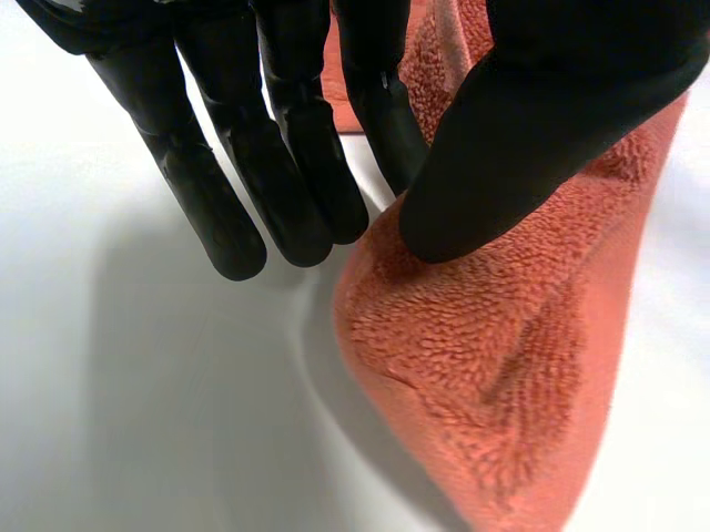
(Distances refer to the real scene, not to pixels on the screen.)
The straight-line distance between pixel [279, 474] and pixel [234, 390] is 3.8 cm.
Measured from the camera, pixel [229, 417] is 17.6 cm away.
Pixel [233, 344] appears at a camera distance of 19.1 cm.
